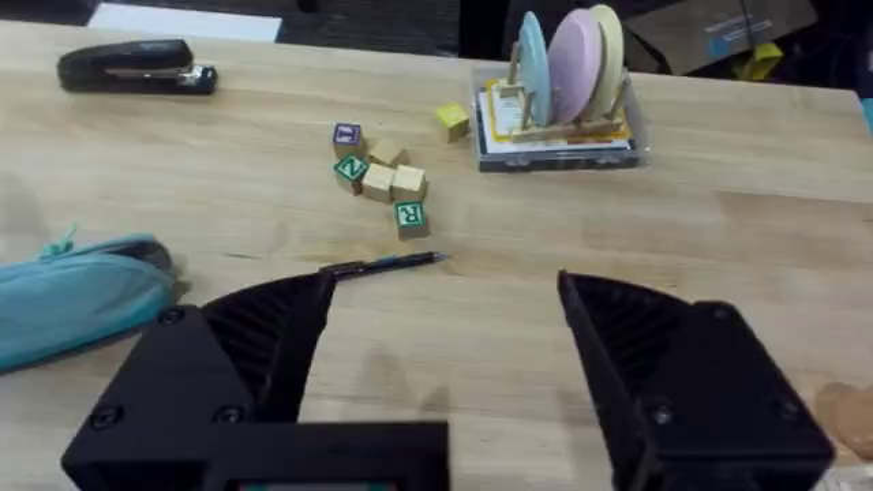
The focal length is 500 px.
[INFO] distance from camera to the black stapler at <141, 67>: 59.8 cm
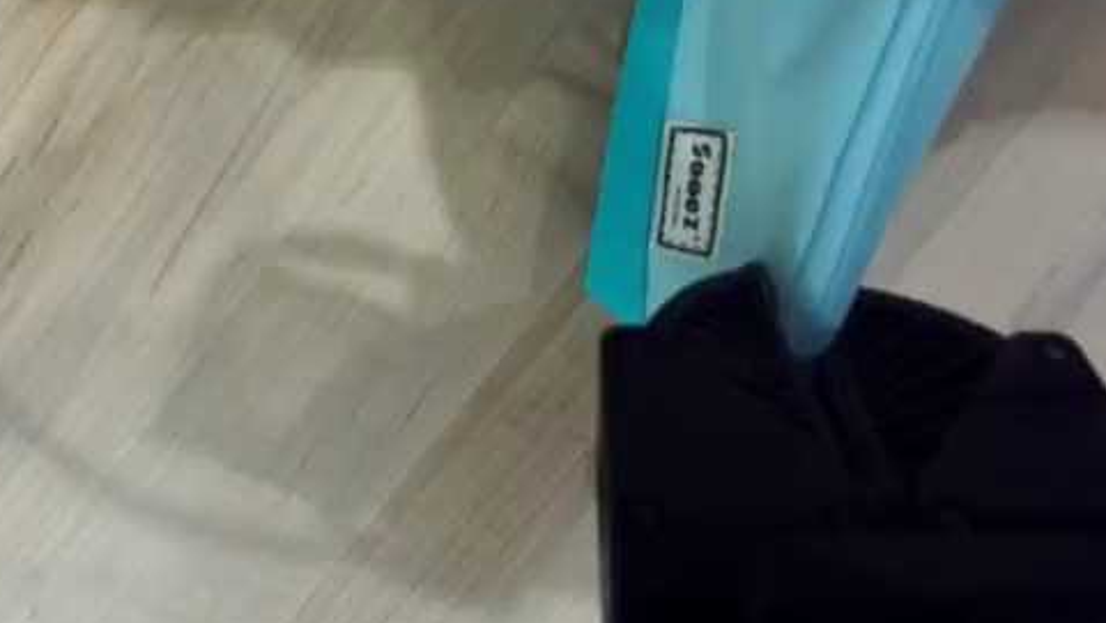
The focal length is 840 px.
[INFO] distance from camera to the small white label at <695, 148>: 19.7 cm
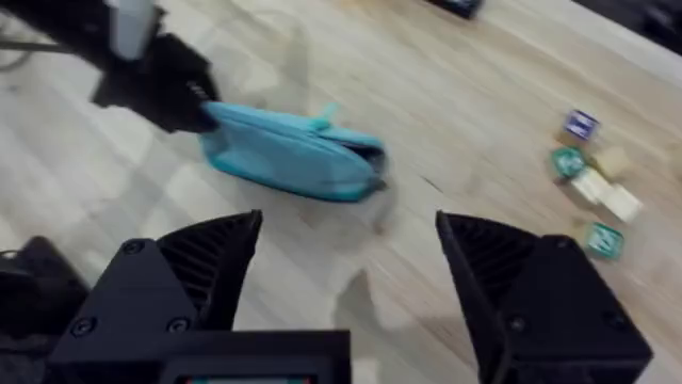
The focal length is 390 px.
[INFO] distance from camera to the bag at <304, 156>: 42.5 cm
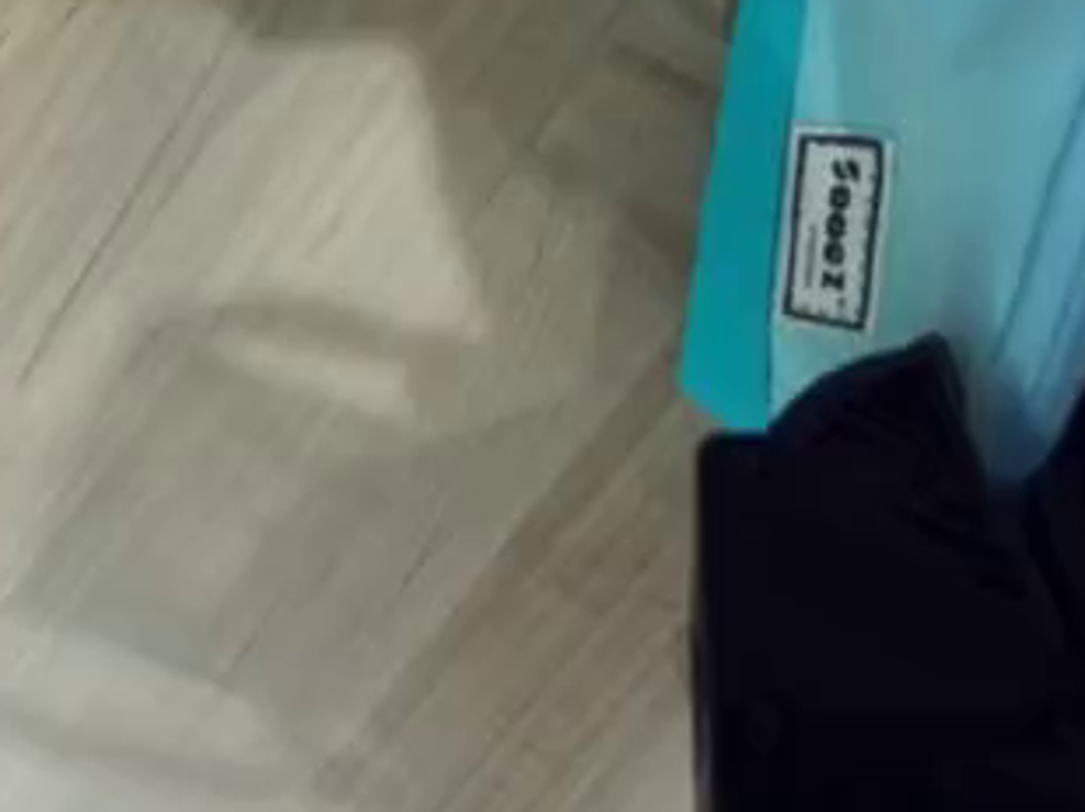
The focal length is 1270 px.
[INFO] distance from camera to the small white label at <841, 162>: 19.9 cm
